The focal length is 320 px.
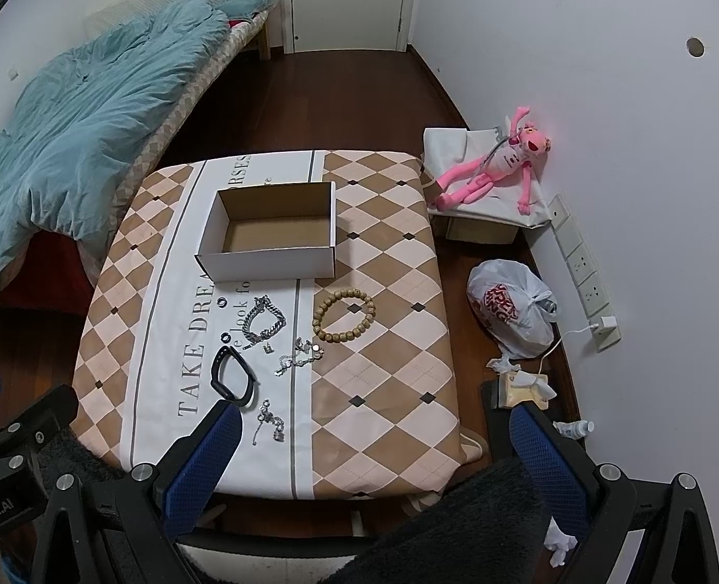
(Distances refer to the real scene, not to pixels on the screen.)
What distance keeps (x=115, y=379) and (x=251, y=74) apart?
2.17 meters

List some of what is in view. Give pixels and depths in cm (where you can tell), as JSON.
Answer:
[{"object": "open white cardboard box", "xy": [274, 261], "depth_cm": 39.9}, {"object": "black smart band", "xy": [233, 375]}, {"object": "plastic bag", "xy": [512, 311], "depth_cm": 72.3}, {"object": "table", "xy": [387, 291], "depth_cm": 43.3}, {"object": "silver chain bracelet", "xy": [263, 319]}, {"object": "wooden bead bracelet", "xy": [345, 317]}]

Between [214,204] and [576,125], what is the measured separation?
0.85 metres

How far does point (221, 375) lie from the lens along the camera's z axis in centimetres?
36.9

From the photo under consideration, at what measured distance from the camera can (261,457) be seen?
1.058 ft

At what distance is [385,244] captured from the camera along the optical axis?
472mm

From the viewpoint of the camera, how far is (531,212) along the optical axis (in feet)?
2.79

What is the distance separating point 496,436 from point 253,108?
1832 mm

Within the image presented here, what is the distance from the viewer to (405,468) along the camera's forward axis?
0.32 meters

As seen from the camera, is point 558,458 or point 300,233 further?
point 300,233

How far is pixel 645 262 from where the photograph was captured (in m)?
0.47

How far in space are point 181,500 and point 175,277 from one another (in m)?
0.45

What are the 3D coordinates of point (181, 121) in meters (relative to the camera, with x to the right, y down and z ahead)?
(-0.538, -0.520, 0.761)

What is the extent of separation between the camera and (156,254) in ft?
1.50

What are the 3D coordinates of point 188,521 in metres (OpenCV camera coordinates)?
(-0.049, 0.062, 0.062)

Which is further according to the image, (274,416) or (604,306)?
(604,306)

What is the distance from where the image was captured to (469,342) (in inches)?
34.29
